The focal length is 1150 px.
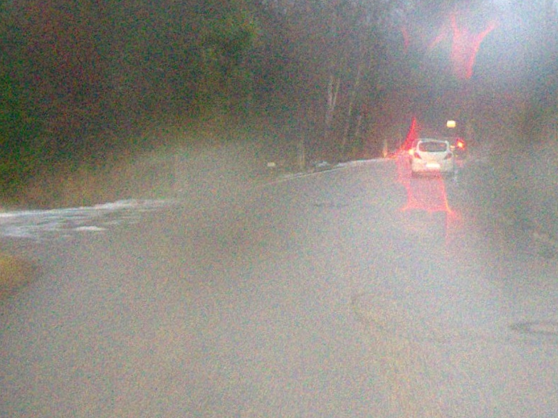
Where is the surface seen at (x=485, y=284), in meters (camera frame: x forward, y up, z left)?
(12.17, -0.77, -2.19)

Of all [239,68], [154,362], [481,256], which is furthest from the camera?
[239,68]

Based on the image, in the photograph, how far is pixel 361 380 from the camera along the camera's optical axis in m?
7.36

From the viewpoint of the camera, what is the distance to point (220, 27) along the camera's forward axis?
34399mm

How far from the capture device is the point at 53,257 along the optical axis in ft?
48.2

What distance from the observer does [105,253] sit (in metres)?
15.3

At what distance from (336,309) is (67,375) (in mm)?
3584

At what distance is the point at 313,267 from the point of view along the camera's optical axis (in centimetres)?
1371

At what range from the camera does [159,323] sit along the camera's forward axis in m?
9.42

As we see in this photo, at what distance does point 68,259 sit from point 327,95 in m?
62.2

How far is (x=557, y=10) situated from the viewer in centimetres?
5629

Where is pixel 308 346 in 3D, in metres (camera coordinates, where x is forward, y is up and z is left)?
(8.79, -0.99, -0.23)

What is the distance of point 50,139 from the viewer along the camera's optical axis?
26.1 m

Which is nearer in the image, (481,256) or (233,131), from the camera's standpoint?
(481,256)

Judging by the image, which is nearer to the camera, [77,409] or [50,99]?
[77,409]

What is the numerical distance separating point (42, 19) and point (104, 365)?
19161mm

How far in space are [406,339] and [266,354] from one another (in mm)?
1185

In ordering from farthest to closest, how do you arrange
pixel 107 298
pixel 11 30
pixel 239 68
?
pixel 239 68
pixel 11 30
pixel 107 298

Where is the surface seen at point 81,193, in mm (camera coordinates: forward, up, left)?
(26538, 364, 4486)

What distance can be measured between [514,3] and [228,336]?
164 ft

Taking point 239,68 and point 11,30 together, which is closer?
point 11,30

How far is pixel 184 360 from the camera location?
798cm

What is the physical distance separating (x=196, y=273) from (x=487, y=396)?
6629 millimetres
